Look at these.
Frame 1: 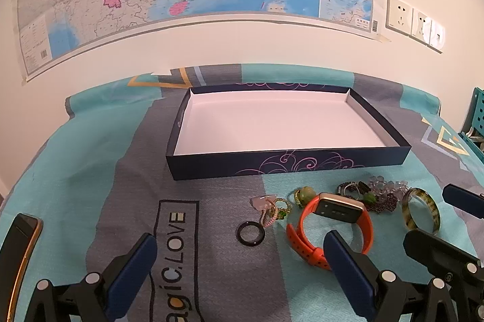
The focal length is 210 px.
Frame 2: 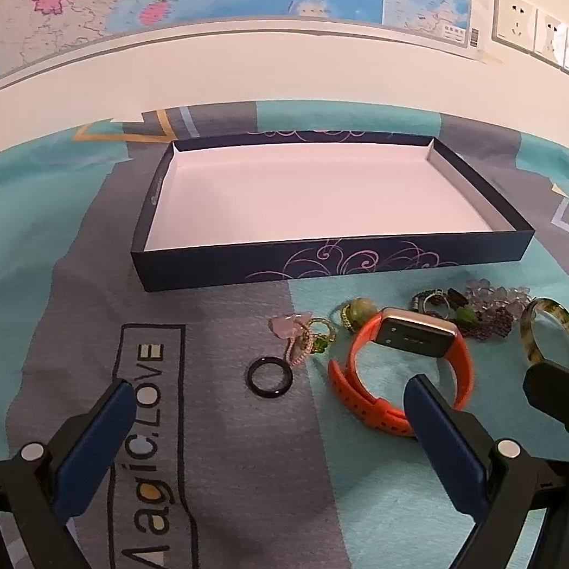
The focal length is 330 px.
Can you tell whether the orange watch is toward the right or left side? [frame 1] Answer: right
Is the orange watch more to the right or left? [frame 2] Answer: right
